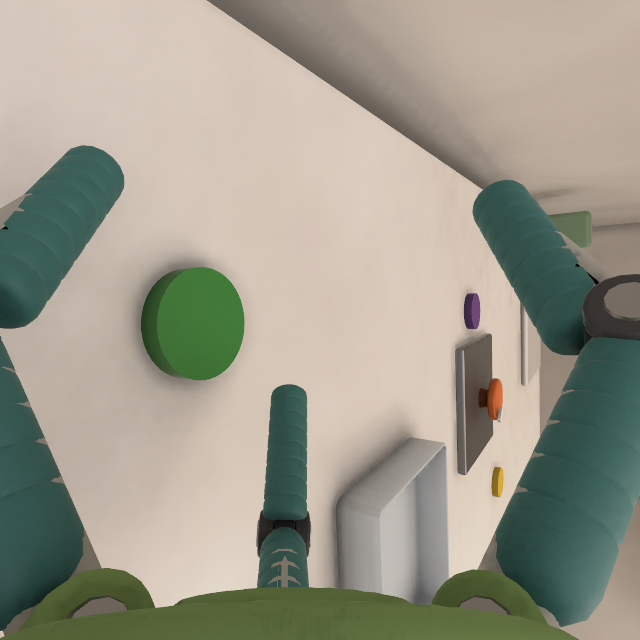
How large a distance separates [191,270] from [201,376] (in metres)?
0.045

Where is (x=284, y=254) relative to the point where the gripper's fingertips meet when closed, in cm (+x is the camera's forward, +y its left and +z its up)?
(11.7, 1.4, 2.4)

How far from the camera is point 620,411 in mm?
61

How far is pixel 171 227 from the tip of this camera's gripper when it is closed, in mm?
81

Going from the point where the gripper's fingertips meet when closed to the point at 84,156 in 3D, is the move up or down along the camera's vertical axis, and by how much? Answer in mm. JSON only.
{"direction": "up", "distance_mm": 23}

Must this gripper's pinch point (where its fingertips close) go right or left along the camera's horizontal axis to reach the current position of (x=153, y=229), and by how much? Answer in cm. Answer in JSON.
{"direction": "left", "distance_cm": 6.1}

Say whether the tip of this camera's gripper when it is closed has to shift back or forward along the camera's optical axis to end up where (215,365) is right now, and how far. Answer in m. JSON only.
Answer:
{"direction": "forward", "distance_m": 0.060}

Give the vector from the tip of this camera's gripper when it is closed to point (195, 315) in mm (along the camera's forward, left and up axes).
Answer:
(51, 45, -11)

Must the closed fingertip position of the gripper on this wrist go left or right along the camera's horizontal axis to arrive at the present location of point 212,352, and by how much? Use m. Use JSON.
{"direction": "left", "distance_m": 0.040}

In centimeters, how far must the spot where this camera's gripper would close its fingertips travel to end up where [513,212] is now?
6.0

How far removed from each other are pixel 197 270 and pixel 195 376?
44 millimetres

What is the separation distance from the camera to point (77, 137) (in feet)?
0.489

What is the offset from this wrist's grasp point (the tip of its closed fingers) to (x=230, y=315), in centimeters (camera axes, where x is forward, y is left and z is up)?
(6.8, 3.4, -1.1)

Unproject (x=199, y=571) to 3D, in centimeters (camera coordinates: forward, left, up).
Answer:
(19.6, 5.4, -11.4)

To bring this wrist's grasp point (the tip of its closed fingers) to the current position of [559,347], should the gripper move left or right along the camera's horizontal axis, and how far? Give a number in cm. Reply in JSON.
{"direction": "right", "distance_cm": 5.1}

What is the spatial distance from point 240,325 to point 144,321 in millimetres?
46

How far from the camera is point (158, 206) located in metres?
0.176

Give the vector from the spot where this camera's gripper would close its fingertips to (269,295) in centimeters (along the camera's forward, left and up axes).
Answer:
(10.6, 2.1, 0.0)

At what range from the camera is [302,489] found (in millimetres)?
139

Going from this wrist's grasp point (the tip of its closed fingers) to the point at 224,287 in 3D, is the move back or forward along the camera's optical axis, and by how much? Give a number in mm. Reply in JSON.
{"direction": "forward", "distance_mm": 65}
